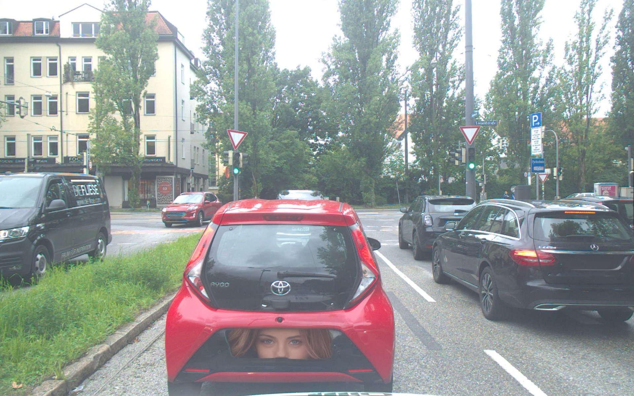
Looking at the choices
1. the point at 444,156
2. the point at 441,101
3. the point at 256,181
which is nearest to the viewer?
the point at 256,181

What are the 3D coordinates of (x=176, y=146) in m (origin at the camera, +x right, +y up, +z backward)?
(-16.36, 5.20, -60.00)

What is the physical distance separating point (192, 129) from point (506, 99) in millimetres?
39724

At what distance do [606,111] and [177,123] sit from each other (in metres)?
52.8

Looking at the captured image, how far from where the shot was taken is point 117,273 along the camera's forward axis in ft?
24.2

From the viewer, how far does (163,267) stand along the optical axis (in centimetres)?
800

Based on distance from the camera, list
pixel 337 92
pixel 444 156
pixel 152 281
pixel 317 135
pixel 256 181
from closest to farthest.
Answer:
pixel 152 281
pixel 337 92
pixel 256 181
pixel 444 156
pixel 317 135

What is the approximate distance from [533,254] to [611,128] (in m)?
69.3

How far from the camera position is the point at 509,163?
60712 mm

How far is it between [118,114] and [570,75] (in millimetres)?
52119

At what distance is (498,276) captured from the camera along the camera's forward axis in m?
6.55

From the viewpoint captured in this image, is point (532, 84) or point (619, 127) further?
point (619, 127)

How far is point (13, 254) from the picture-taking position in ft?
29.3

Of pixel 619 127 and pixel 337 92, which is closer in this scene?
pixel 337 92

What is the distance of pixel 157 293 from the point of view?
719 centimetres

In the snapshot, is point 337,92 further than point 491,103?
No

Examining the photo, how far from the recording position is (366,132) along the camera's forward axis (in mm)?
53018

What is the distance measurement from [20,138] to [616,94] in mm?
66550

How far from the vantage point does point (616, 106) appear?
5996cm

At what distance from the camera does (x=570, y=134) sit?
65.8 m

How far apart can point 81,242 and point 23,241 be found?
1.82 metres

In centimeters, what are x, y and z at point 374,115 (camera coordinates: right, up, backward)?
(496, 721, -5055)

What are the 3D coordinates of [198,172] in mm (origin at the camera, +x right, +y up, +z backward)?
(-17299, 2996, -74782)
